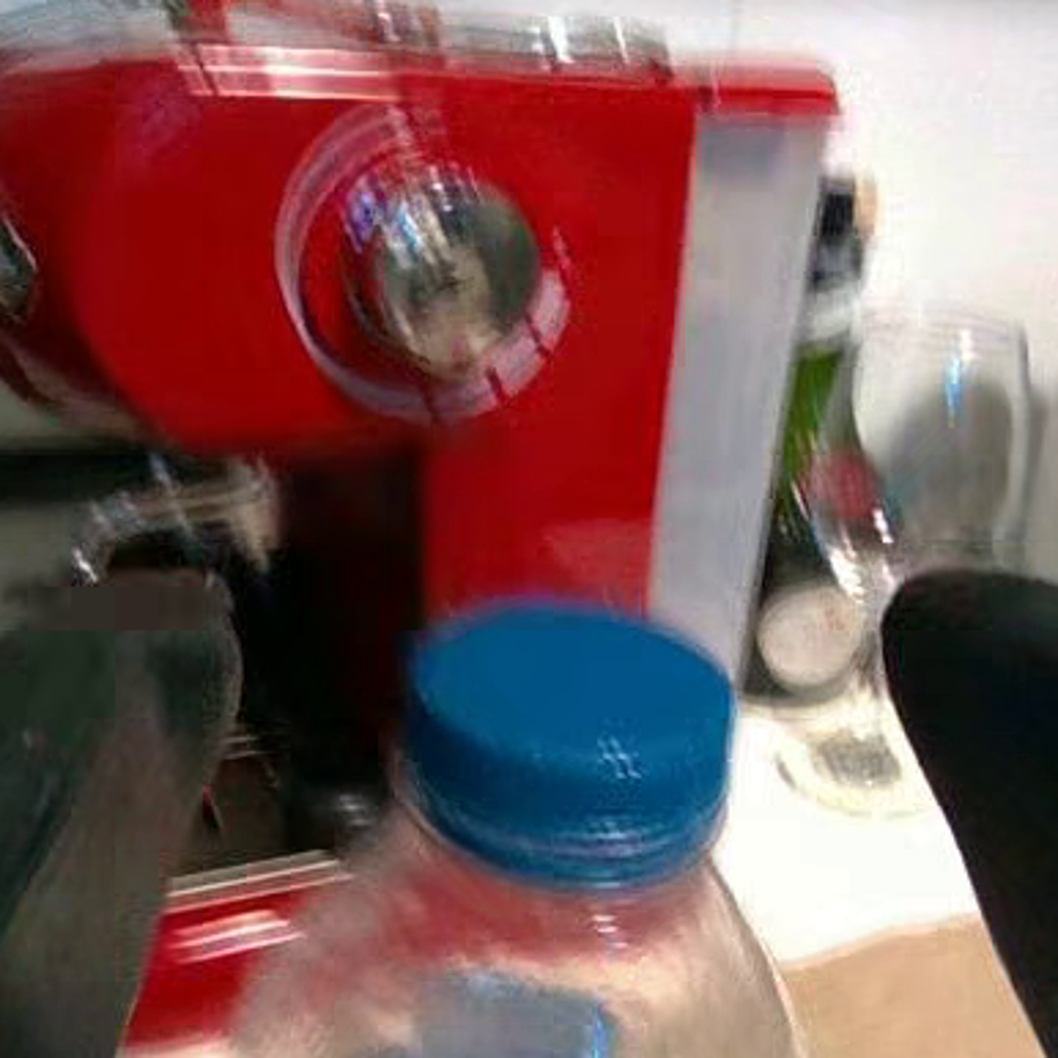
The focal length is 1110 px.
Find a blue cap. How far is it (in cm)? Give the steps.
Pixel: (568, 722)
Endpoints: (404, 729), (728, 765)
Apparent size = √((728 − 404)² + (765 − 729)²) = 326 px
Real size ≈ 3.2 cm
Distance = focal length × real size / apparent size = 1110 × 3.2 / 326 = 10.9 cm
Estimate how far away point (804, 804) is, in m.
0.465
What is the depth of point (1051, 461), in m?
0.528
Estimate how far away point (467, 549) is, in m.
0.308
